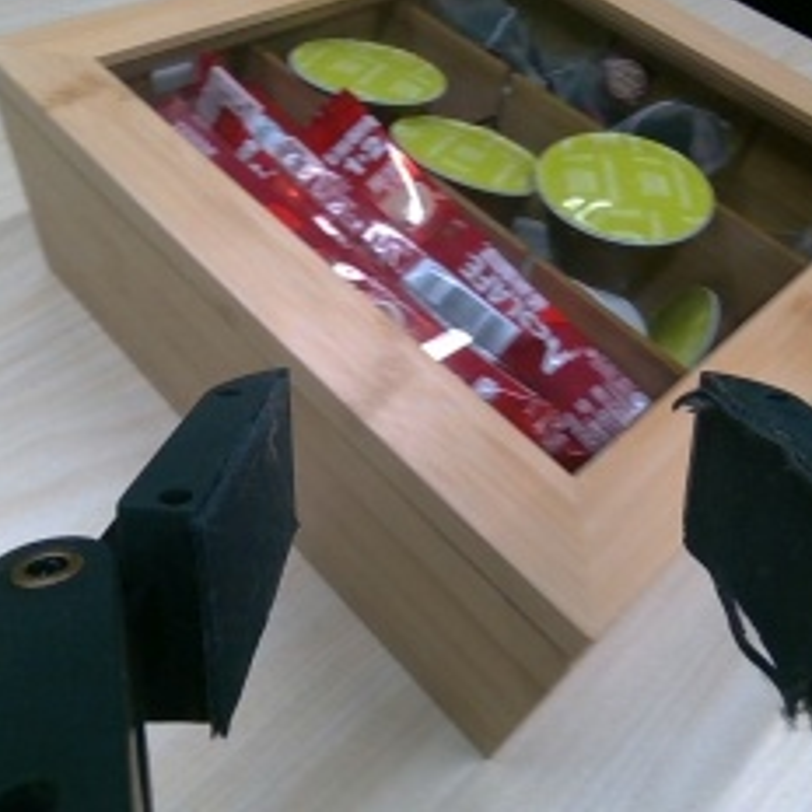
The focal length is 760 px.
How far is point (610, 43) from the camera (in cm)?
30.3
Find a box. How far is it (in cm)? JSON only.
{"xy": [488, 554], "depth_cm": 14.3}
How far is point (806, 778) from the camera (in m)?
0.206
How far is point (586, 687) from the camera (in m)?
0.214
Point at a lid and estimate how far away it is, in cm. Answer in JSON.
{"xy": [624, 187], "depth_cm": 22.7}
